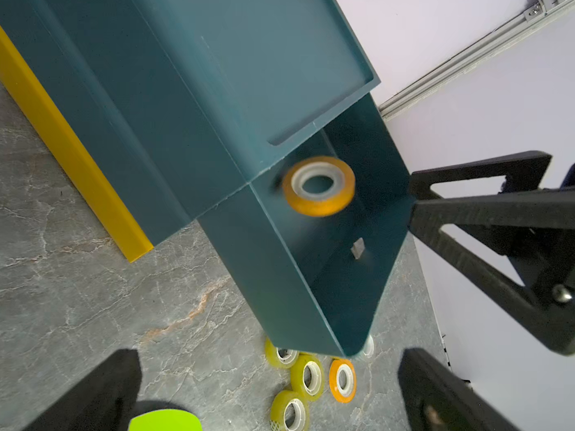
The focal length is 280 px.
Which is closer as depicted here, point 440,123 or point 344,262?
point 344,262

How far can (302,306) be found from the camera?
5.71 inches

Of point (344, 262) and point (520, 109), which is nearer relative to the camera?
point (344, 262)

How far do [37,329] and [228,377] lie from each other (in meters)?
0.19

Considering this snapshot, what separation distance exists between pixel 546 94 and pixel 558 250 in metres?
0.73

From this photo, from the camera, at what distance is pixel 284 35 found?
0.17 meters

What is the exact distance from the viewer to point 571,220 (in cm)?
11.2

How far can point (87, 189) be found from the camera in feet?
0.77

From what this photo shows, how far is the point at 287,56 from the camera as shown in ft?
0.53

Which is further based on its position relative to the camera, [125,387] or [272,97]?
[272,97]

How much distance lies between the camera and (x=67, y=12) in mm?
131

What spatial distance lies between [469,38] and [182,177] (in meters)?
0.83

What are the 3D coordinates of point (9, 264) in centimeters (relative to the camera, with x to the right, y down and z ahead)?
(-23.0, 3.8, 21.1)

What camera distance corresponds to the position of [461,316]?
28.47 inches

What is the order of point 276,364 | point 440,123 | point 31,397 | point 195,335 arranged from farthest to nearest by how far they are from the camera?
point 440,123
point 276,364
point 195,335
point 31,397

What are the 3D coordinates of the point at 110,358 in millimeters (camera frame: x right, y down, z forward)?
(-58, 44, 87)

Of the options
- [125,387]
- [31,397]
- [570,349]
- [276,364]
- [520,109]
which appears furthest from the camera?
[520,109]

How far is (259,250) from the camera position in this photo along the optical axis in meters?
0.14

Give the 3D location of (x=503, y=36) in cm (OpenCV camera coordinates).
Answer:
(49.8, -39.0, 67.4)

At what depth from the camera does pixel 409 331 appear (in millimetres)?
606

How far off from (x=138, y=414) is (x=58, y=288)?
0.421ft

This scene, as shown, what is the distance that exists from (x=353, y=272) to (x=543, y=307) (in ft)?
0.33

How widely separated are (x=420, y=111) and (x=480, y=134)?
165 mm
